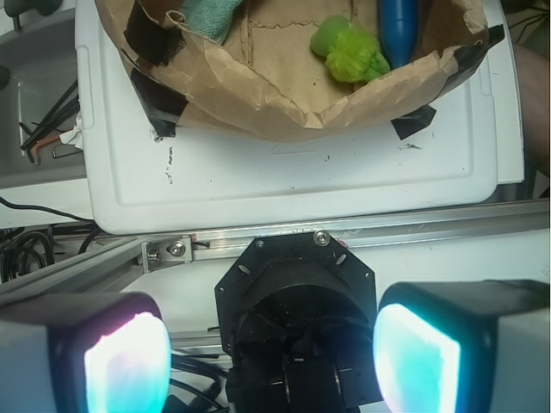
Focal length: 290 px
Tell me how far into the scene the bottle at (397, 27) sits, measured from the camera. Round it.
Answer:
Its depth is about 23 centimetres.
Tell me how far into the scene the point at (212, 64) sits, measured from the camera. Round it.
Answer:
Its depth is about 14 centimetres.
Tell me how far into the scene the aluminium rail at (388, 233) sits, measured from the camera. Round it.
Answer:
Its depth is about 26 centimetres.
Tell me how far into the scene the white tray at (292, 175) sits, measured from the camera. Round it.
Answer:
Its depth is about 26 centimetres.
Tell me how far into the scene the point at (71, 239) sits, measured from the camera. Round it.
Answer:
Its depth is about 29 centimetres.
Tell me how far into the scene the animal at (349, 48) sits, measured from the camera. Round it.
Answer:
Its depth is about 22 centimetres.
